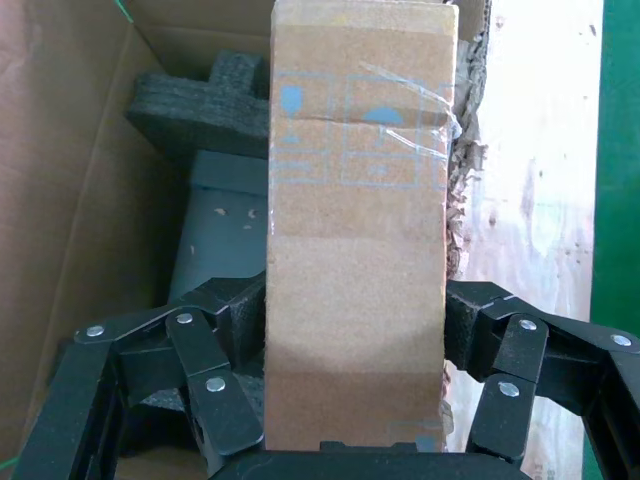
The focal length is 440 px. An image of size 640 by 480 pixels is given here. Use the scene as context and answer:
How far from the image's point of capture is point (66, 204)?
36.5 centimetres

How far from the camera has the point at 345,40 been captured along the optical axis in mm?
118

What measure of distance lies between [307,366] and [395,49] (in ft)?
0.296

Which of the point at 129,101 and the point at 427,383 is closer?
the point at 427,383

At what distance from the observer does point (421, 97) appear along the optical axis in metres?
0.119

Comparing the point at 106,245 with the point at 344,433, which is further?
the point at 106,245

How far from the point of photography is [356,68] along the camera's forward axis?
0.118 metres

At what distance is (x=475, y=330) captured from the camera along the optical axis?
0.386 feet

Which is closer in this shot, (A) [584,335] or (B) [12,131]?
(A) [584,335]

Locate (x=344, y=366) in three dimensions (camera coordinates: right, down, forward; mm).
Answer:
(7, 35, 121)

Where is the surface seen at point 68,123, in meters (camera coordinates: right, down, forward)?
(-0.205, -0.095, 0.354)

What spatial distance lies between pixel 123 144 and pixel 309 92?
1.218ft

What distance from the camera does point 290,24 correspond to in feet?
0.385

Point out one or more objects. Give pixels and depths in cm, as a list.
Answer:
- taped box [357,250]: 12.0 cm
- carton wall [25,250]: 32.8 cm

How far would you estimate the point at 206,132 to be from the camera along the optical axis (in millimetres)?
434

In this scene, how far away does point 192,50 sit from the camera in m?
0.443

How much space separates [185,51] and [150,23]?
0.041 metres

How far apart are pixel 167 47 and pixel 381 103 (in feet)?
1.314
